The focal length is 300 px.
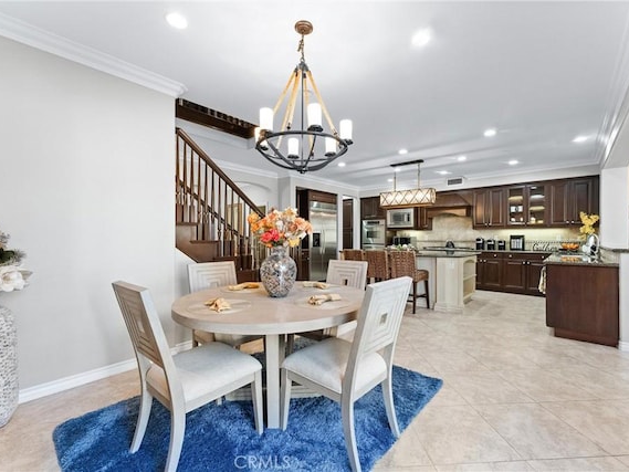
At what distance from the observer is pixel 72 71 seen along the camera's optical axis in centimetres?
242

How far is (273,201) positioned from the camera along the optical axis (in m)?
6.62

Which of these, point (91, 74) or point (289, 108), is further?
point (91, 74)

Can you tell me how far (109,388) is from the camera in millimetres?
2397

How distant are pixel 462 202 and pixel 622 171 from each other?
2.69m

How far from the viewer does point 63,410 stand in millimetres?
2107

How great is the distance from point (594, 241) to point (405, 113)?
3285mm

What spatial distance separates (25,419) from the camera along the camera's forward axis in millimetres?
2020

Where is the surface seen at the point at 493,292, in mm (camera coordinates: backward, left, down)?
(-6240, -3774, 1183)

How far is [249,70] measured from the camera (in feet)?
8.43

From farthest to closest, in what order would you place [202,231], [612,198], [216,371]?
[612,198], [202,231], [216,371]

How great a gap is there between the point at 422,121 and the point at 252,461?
12.1ft

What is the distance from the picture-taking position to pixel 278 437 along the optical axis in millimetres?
1763

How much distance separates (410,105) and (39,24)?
3131 millimetres

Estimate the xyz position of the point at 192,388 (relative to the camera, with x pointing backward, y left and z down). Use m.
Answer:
(-1.50, 0.60, 0.75)

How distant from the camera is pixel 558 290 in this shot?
3437 mm

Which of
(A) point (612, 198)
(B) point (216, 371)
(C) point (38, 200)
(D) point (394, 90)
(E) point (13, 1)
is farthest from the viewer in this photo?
(A) point (612, 198)

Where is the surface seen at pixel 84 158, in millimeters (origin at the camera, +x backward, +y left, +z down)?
(-2463, 1841, -622)

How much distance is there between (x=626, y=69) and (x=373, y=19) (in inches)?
87.3

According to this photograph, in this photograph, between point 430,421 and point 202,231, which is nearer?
point 430,421

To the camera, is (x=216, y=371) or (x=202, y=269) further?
(x=202, y=269)

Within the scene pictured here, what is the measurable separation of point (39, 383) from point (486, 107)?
473 centimetres

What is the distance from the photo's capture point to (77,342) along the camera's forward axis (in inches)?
96.1
